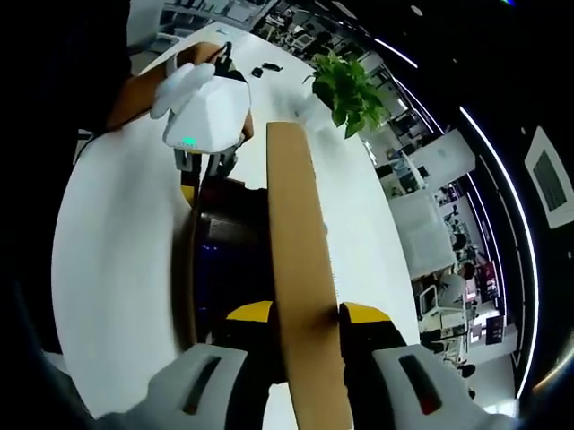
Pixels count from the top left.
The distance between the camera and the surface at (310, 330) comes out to 100 mm.
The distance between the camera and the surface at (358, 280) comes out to 514 mm.
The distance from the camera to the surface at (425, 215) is 877 mm.
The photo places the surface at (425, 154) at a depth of 4390 mm.
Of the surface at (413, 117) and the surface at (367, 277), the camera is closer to the surface at (367, 277).
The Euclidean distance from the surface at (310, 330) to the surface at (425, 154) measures 5950 mm.
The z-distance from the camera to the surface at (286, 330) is 100 mm.
